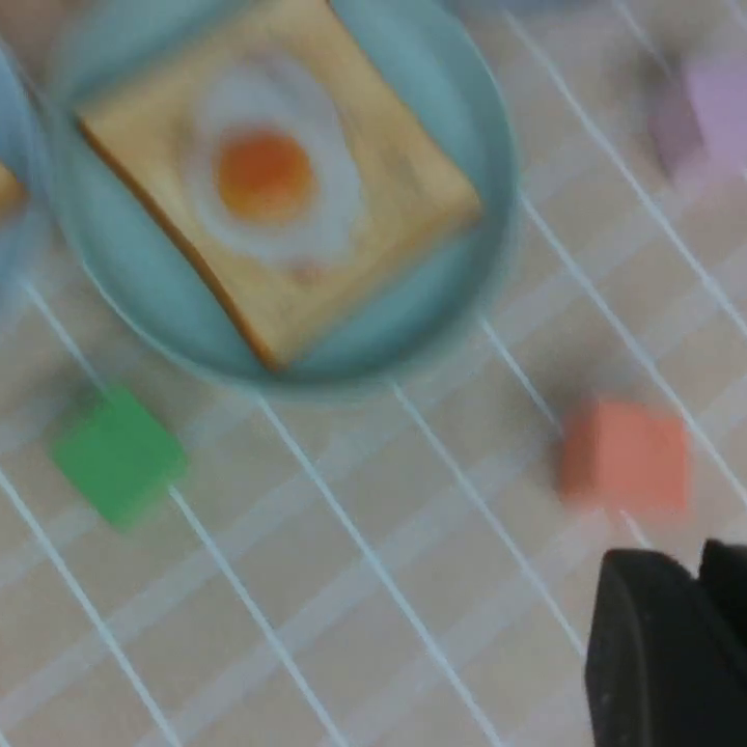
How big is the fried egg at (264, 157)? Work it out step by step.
Physical size ≈ 9.0 cm
Edges: (233, 65), (305, 273)
Size in the image = sqrt((305 - 233)^2 + (273 - 65)^2) = 220 px
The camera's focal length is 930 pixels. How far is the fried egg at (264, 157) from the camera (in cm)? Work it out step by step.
Depth = focal length * physical size / size in the image = 930 * 9.0 / 220 = 38.0 cm
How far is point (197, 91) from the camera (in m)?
0.371
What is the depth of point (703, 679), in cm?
8.9
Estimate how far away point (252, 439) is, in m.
0.365
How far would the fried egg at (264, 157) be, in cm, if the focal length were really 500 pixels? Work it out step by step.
Depth = focal length * physical size / size in the image = 500 * 9.0 / 220 = 20.5 cm
